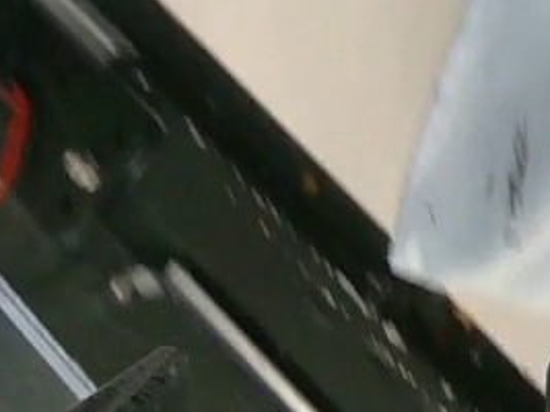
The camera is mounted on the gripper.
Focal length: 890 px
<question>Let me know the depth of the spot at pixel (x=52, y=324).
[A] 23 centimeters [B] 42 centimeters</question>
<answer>[B] 42 centimeters</answer>
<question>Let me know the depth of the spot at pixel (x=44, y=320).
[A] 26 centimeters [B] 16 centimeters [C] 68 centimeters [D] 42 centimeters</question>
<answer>[D] 42 centimeters</answer>
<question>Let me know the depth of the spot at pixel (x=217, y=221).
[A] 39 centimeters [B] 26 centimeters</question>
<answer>[A] 39 centimeters</answer>
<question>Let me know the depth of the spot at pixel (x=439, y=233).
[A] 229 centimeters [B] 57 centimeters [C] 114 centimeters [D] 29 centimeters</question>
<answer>[D] 29 centimeters</answer>
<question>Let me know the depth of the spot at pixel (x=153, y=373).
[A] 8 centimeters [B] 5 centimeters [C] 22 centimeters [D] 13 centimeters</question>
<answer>[D] 13 centimeters</answer>
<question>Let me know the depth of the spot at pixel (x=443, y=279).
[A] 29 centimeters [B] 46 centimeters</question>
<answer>[A] 29 centimeters</answer>
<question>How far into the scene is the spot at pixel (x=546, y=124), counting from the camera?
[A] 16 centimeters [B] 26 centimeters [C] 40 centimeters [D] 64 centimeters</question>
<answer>[B] 26 centimeters</answer>
